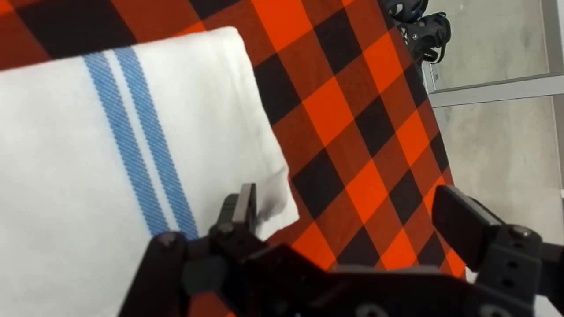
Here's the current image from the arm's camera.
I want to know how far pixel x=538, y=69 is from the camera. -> That's 2.3 metres.
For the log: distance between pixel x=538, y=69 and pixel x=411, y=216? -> Best guess: 2.7 metres.
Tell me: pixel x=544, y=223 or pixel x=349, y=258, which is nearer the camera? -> Pixel x=349, y=258 sits closer.
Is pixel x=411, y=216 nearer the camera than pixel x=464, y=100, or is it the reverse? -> Pixel x=411, y=216 sits closer.
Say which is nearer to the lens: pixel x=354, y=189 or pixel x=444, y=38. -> Pixel x=354, y=189 is in front.
